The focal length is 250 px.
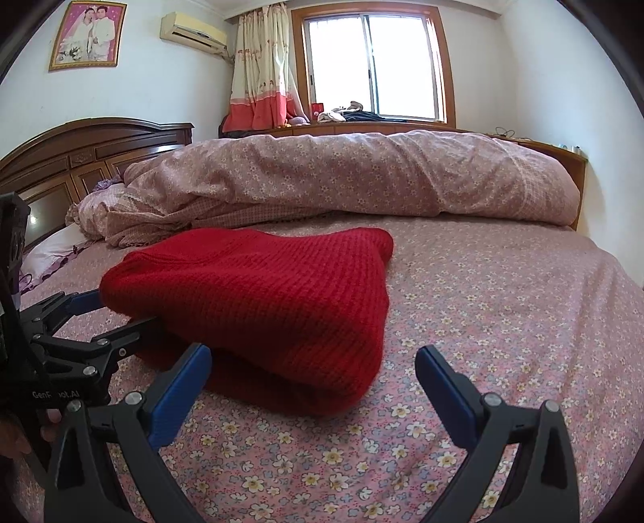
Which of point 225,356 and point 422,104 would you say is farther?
point 422,104

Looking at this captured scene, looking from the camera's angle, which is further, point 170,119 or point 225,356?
point 170,119

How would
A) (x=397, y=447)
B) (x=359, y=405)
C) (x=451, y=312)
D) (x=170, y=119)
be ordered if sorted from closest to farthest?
(x=397, y=447) → (x=359, y=405) → (x=451, y=312) → (x=170, y=119)

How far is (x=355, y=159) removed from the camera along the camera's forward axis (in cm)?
37.8

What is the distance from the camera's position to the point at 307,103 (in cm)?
211.1

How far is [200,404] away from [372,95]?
2.778 meters

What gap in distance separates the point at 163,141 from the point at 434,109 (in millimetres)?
2548

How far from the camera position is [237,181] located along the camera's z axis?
0.396 m

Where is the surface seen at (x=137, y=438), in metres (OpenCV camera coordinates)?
(-0.048, 0.045, 0.044)

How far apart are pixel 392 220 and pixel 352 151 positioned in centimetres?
14.1

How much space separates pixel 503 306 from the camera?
19.4cm

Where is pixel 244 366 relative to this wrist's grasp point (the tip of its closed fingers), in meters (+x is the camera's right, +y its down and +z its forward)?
(-0.044, 0.021, 0.017)

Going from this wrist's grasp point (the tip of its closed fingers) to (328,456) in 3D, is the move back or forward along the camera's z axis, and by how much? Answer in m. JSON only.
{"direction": "back", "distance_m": 0.023}

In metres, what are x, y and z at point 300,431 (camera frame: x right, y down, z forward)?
(-0.006, 0.089, 0.121)

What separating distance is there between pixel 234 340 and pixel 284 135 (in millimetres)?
2318

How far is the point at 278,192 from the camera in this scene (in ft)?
1.321

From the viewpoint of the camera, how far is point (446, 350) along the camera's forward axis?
0.544 ft

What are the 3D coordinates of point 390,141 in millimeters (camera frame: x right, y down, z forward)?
(143, -245, 386)

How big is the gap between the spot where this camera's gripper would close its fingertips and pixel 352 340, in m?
0.025

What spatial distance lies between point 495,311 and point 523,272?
0.118 m

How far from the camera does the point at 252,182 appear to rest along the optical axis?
1.313 ft

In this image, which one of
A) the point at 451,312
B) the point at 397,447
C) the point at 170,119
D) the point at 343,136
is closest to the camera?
the point at 397,447

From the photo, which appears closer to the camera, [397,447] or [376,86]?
[397,447]

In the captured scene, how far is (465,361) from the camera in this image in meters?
0.152

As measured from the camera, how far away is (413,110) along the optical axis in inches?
77.73

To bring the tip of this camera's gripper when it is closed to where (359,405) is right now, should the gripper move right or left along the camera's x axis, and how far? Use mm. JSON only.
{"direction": "right", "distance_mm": 29}

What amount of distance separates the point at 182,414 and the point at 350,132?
2.216 m
